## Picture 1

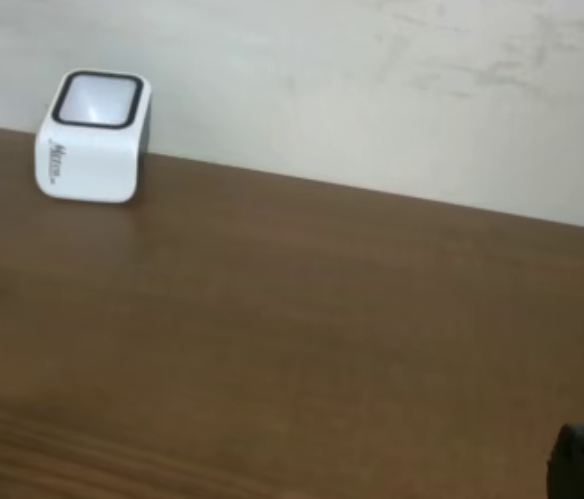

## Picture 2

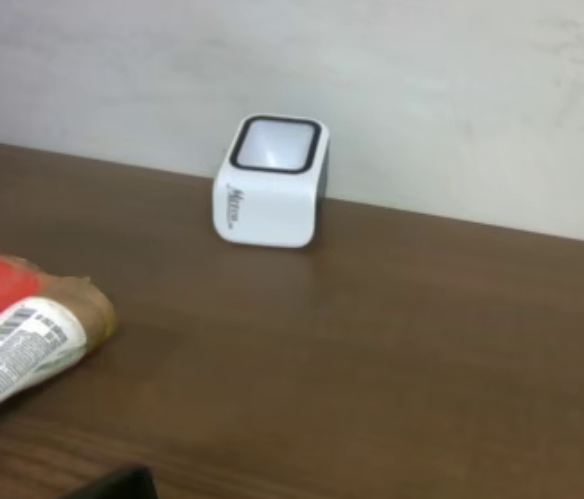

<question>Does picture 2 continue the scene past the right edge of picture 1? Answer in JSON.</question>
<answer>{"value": "no"}</answer>
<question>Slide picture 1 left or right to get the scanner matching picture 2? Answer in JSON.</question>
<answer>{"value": "right"}</answer>
